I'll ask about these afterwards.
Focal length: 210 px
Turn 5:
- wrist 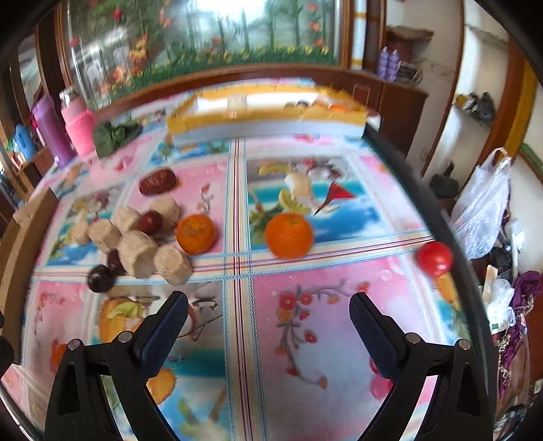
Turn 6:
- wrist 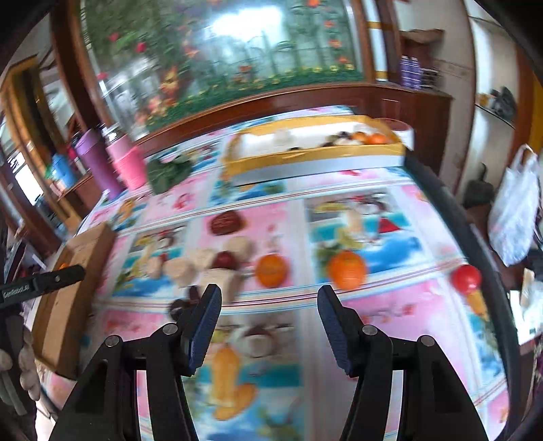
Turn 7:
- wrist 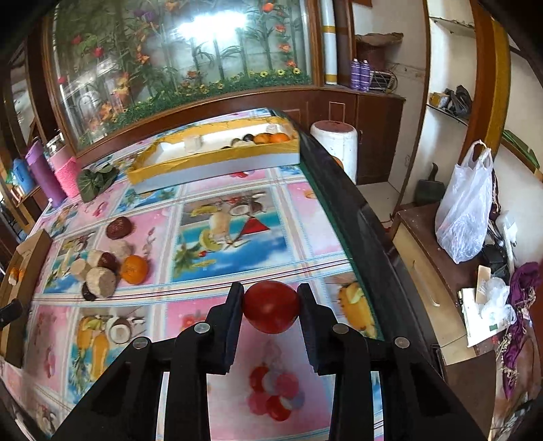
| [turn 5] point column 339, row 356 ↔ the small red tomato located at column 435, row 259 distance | 10.5 cm |
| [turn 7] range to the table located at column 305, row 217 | 23.4 cm |
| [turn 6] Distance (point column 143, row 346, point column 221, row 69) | 140.9 cm |
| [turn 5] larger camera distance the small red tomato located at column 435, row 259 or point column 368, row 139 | Point column 368, row 139 |
